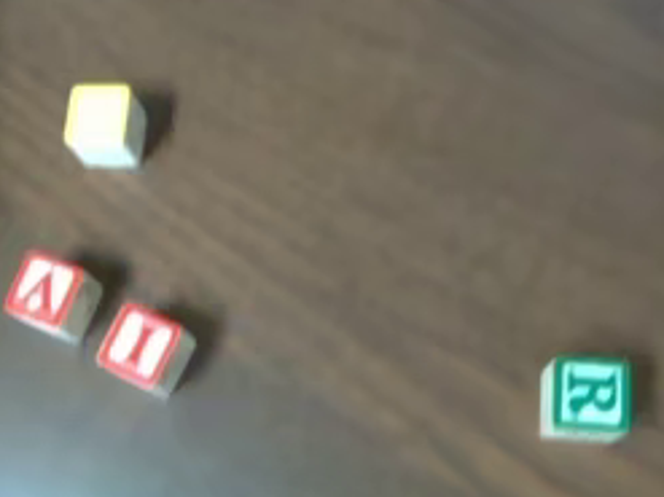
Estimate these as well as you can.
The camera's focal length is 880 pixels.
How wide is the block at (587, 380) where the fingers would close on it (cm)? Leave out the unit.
3.4
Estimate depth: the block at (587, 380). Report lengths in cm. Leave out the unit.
35.1
